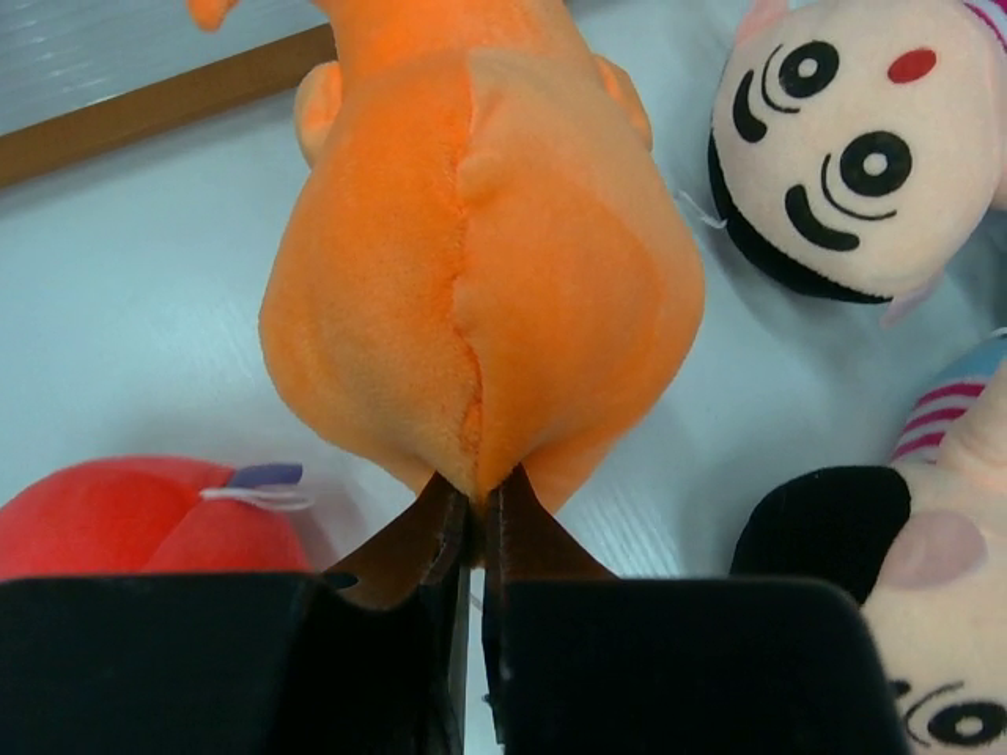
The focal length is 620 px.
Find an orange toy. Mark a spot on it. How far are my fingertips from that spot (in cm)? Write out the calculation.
Where the fingertips would meet: pixel (484, 462), depth ≈ 14.9 cm
Orange toy: pixel (483, 305), depth ≈ 10.6 cm
Ahead = object depth - fingertip depth = 10.6 - 14.9 = -4.3 cm
Right of the fingertips ≈ 0.1 cm
Down from the fingertips ≈ -3.2 cm
Distance = sqrt(ahead^2 + right^2 + down^2) = sqrt((-4.3)^2 + 0.1^2 + (-3.2)^2) = 5.4 cm
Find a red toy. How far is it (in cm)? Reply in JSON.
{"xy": [131, 515], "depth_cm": 20.2}
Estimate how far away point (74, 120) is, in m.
0.29
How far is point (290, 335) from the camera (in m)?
0.13
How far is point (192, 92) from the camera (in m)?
0.29
